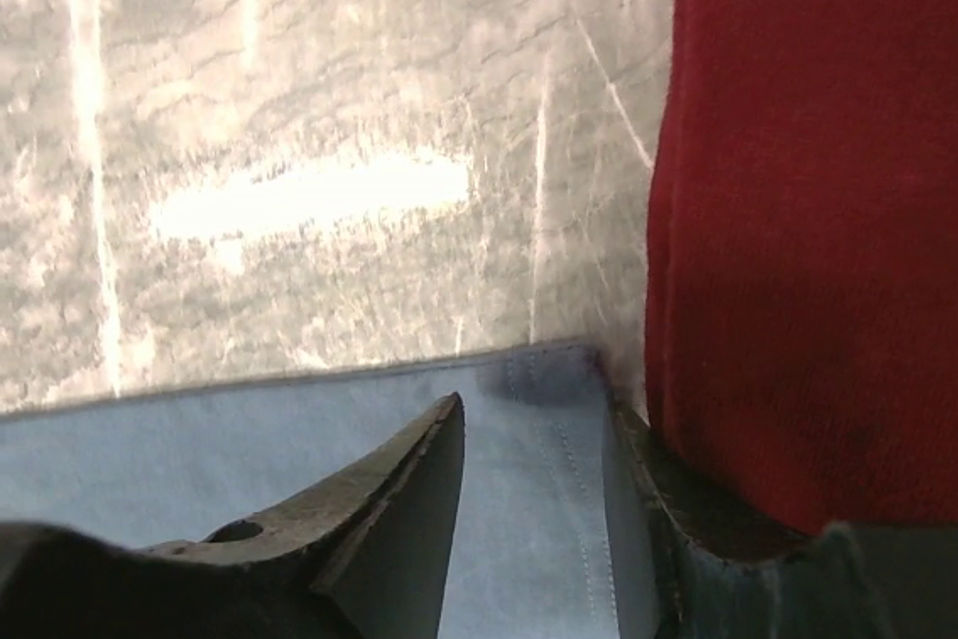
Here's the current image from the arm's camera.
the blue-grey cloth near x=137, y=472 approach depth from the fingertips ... 0.009 m
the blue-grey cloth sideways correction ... 0.115 m left
